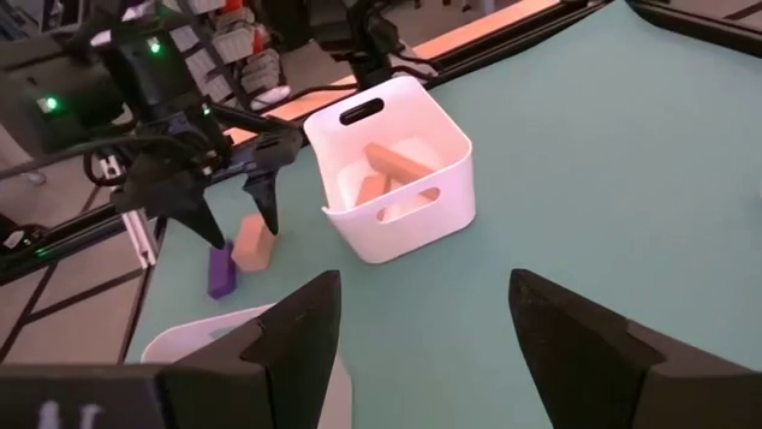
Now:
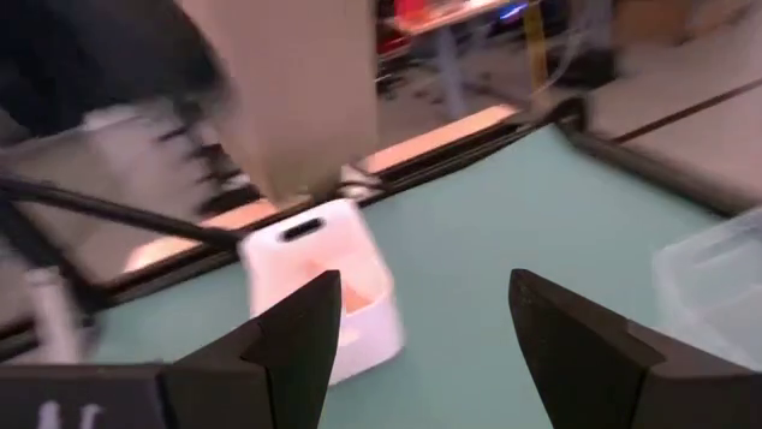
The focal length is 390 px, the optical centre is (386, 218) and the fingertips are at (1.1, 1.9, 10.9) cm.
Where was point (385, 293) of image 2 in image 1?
[468, 153]
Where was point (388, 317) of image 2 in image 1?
[468, 180]
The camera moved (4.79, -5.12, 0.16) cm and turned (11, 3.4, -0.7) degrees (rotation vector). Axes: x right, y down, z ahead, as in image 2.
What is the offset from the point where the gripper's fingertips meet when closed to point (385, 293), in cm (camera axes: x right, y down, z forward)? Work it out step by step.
Same point in image 1: (468, 153)
Lens distortion: small
With the camera's turn undone = (468, 153) rotated by (-11, -3.4, 0.7) degrees = (443, 230)
Shift in y = 230 − 293 = -63 px
Pixels from centre = 230 − 218 = 12 px
Depth = (focal length × move down − pixels from centre × move ahead) / shift = (390 × (-5.12) − 12 × 0.16) / (-63) = (-1996.8 − 1.92) / (-63) = -1998.72 / (-63) = 31.7 cm
Right of the camera = (x − centre x) × depth / focal length = (385 − 386) × 31.7 / 390 = -0.1 cm
Down from the camera = (y − centre y) × depth / focal length = (293 − 218) × 31.7 / 390 = 6.1 cm
Offset = (right, down, depth) − fingertips = (-0.1, 6.1, 31.7) − (1.1, 1.9, 10.9) = (-1.2, 4.2, 20.8) cm
Would the fingertips close on that exact spot? no
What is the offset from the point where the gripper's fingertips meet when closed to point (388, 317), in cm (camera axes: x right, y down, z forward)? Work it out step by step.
Same point in image 1: (468, 180)
Lens distortion: small
With the camera's turn undone = (468, 180) rotated by (-11, -3.4, 0.7) degrees = (444, 256)
Shift in y = 256 − 317 = -61 px
Pixels from centre = 256 − 218 = 38 px
Depth = (focal length × move down − pixels from centre × move ahead) / shift = (390 × (-5.12) − 38 × 0.16) / (-61) = (-1996.8 − 6.08) / (-61) = -2002.88 / (-61) = 32.8 cm
Right of the camera = (x − centre x) × depth / focal length = (388 − 386) × 32.8 / 390 = 0.2 cm
Down from the camera = (y − centre y) × depth / focal length = (317 − 218) × 32.8 / 390 = 8.3 cm
Offset = (right, down, depth) − fingertips = (0.2, 8.3, 32.8) − (1.1, 1.9, 10.9) = (-0.9, 6.4, 21.9) cm
Would the fingertips close on that exact spot? no
